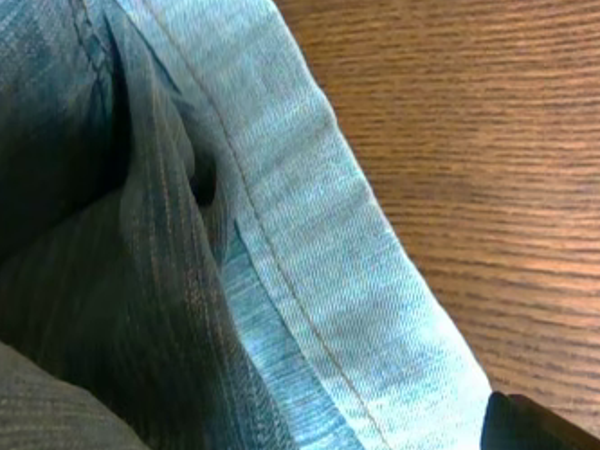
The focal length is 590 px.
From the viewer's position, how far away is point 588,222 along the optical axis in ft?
0.464

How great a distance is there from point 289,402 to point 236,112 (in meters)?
0.077

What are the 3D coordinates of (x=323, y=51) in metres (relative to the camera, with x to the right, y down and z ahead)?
(0.006, -0.047, 0.157)

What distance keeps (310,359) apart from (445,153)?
2.45 inches

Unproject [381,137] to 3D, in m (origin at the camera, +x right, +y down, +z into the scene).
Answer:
(0.021, -0.023, 0.154)

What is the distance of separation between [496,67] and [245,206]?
0.071 m

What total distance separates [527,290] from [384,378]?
4.1 centimetres

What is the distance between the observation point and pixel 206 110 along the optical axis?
157 mm

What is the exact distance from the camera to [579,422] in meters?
0.144

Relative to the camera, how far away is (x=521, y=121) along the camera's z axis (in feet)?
0.473

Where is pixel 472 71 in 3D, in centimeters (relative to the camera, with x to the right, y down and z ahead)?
(4.2, -3.8, 14.7)

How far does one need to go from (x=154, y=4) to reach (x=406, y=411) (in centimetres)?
12.7

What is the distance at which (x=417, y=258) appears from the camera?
0.153 meters

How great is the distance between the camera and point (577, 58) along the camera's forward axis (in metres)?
0.140

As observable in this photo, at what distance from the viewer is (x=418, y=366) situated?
14.9 cm

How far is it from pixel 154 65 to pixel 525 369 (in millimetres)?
123

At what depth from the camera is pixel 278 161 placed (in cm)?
15.6

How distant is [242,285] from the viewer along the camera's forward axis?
0.507ft
